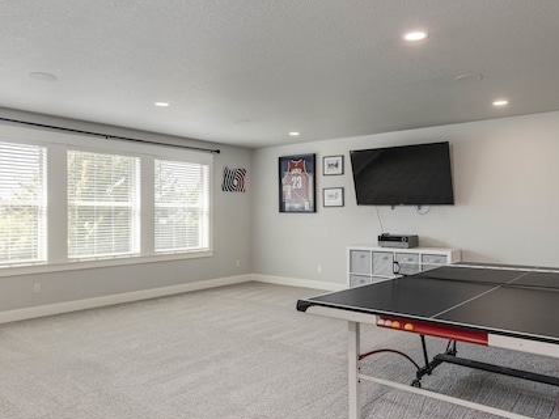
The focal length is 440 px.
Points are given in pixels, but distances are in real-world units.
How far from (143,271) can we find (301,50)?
4492 millimetres

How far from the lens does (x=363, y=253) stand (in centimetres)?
624

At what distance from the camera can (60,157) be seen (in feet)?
18.8

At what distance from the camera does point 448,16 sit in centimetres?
269

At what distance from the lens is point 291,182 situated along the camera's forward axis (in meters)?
7.65

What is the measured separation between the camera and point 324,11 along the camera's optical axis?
2656mm

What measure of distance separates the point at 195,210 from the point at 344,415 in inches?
205

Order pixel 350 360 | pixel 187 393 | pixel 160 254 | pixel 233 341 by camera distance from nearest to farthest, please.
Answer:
pixel 350 360, pixel 187 393, pixel 233 341, pixel 160 254

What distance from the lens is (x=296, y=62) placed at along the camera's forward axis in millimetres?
3536

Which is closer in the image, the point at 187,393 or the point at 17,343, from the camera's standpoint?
the point at 187,393

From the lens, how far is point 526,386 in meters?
3.03

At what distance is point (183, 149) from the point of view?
7.13 meters

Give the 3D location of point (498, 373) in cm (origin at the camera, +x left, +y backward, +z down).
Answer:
(-155, -300, 116)

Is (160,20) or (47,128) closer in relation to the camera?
(160,20)

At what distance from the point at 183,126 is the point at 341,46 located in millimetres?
3474

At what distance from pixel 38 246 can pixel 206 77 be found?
323 centimetres

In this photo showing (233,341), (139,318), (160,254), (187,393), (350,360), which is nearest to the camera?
(350,360)

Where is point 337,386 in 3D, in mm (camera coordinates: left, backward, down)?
(-419, -3128, 1280)

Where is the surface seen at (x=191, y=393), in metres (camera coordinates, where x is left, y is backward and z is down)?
(0.61, -3.10, 1.29)

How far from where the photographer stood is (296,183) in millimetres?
7580

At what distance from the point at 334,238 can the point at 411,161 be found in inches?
73.1

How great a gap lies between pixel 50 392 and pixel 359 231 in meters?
4.76

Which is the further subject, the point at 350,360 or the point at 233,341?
the point at 233,341
